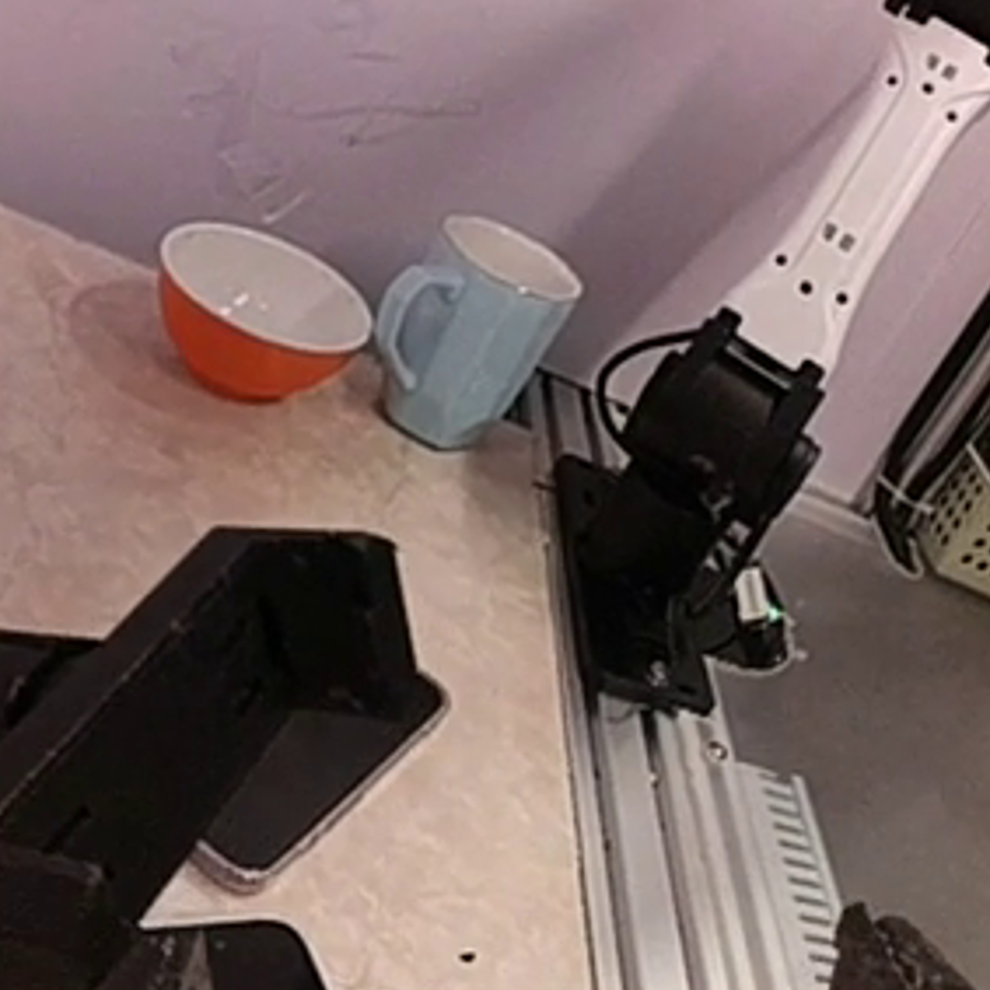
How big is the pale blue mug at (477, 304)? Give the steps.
Physical span ≈ 12.6 cm
Edges: (397, 426), (523, 237)
Span in pixels = sqrt((523 - 397)^2 + (426 - 237)^2) = 227 px
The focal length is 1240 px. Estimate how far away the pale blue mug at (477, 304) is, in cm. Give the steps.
Depth = focal length * physical span / span in pixels = 1240 * 12.6 / 227 = 68.8 cm
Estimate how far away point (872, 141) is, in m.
0.56
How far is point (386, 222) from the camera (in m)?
0.78
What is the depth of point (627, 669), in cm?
56.4
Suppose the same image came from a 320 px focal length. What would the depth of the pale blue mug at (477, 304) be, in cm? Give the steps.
Depth = focal length * physical span / span in pixels = 320 * 12.6 / 227 = 17.8 cm
